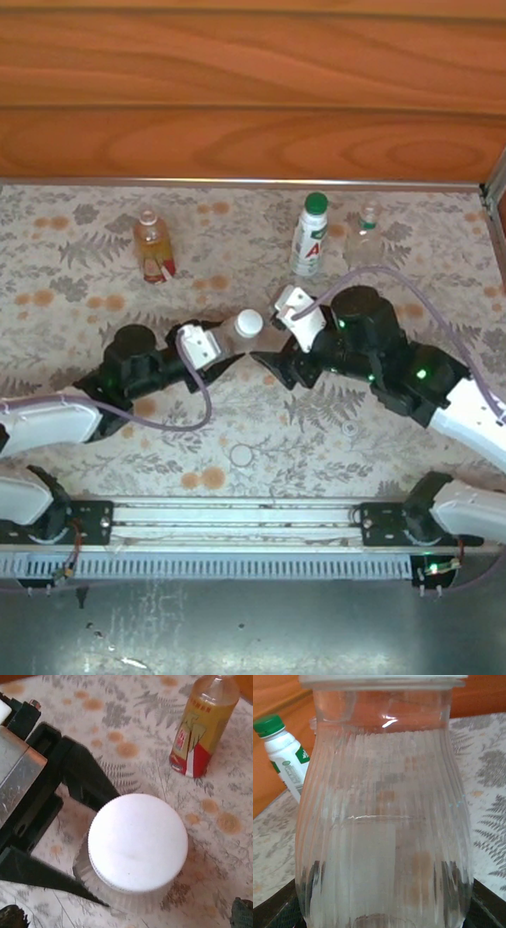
Which horizontal and vertical shift centers the end effector on the white cap at pixel <137, 839>?
a) 0 cm right / 2 cm down
b) 0 cm right / 2 cm up
b
What's the depth to the white cap at pixel <137, 839>?
a) 10 cm
b) 19 cm
a
